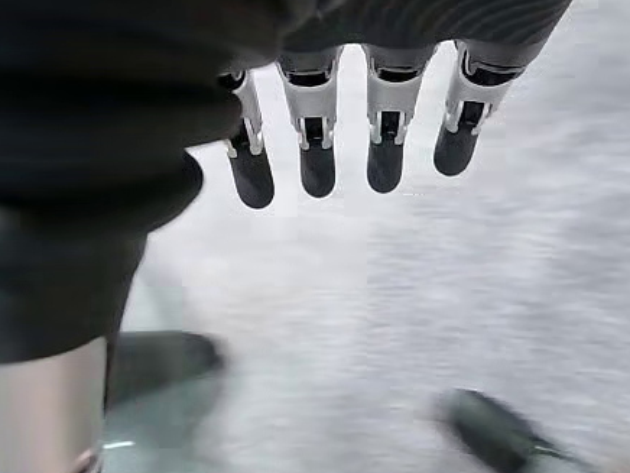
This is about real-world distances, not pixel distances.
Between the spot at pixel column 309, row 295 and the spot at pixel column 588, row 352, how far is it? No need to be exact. Roughly 384 mm in a straight line.
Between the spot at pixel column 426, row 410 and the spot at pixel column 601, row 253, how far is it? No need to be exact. Roughly 306 mm in a straight line.
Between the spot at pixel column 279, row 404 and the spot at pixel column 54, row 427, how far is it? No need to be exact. Roughly 606 mm in a straight line.
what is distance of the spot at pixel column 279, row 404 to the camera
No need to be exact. Maybe 639 mm.
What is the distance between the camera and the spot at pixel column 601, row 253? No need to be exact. Looks like 573 mm.
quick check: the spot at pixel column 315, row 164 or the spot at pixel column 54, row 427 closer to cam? Closer: the spot at pixel column 54, row 427
